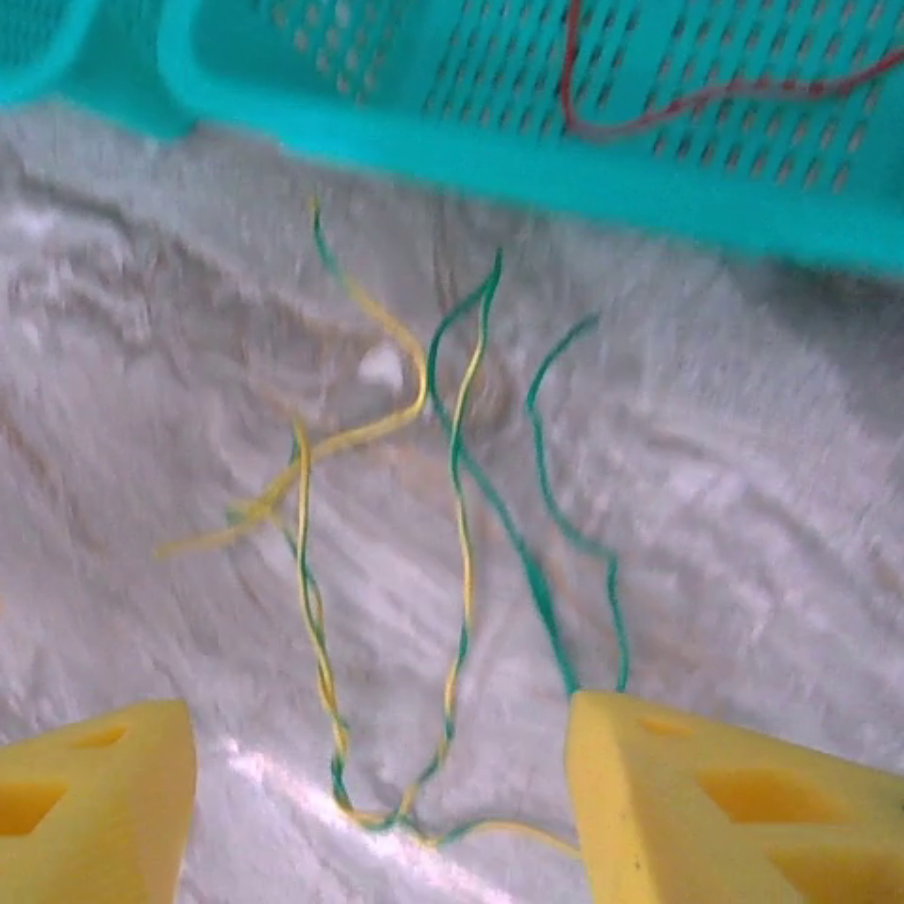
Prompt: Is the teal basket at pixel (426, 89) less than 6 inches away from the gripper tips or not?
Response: no

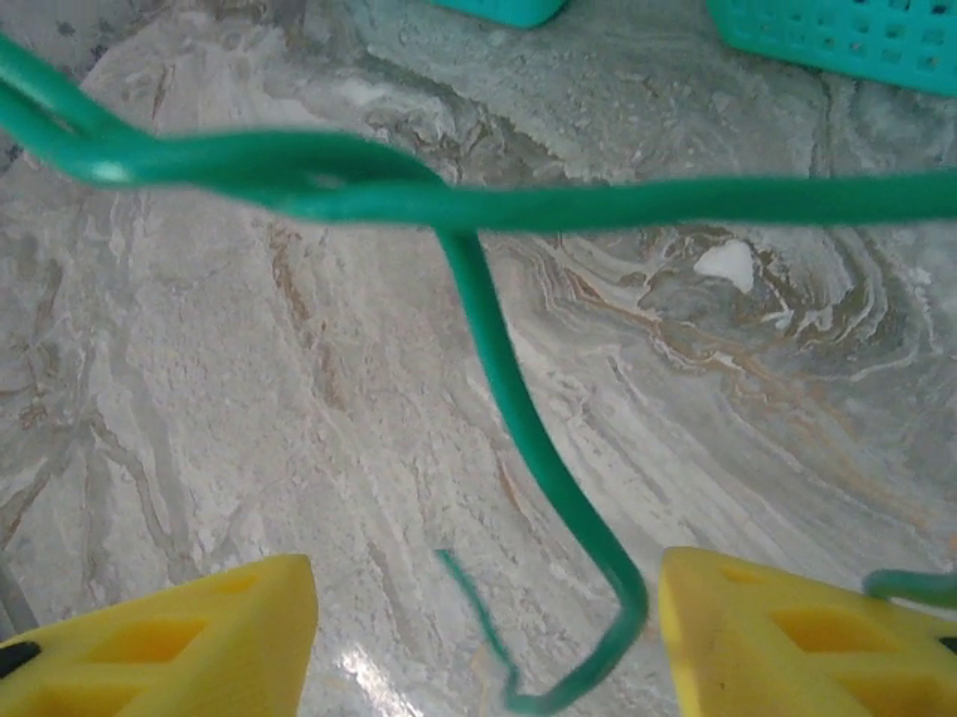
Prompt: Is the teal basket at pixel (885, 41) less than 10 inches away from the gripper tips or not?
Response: yes

